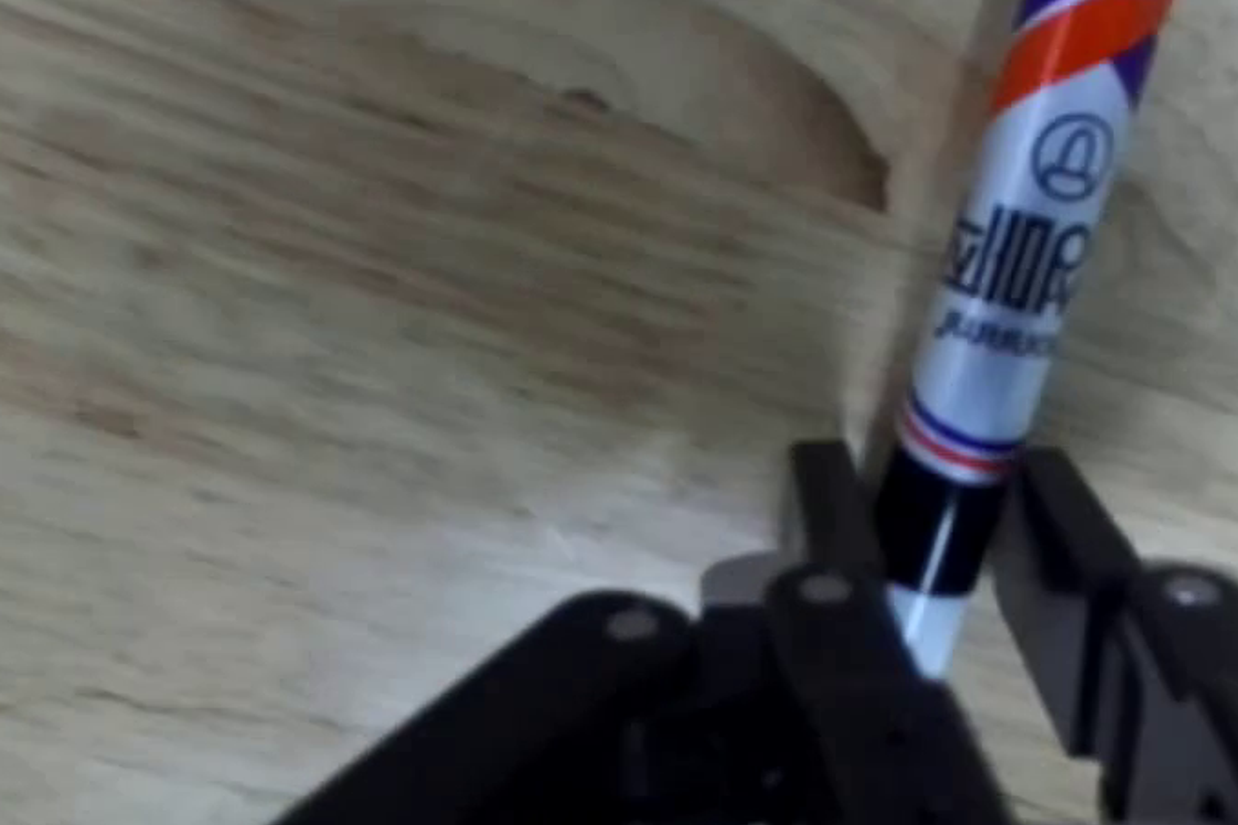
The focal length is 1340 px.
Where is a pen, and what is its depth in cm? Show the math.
Pixel: (1054, 116)
Opposite edges: (976, 155), (1106, 198)
Size in the image = sqrt((1106 - 976)**2 + (198 - 155)**2) = 137 px
Real size ~ 1.5 cm
Distance = focal length * real size / size in the image = 1340 * 1.5 / 137 = 14.7 cm
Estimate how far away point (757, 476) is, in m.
0.170
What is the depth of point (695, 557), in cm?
17.3
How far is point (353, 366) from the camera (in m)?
0.161
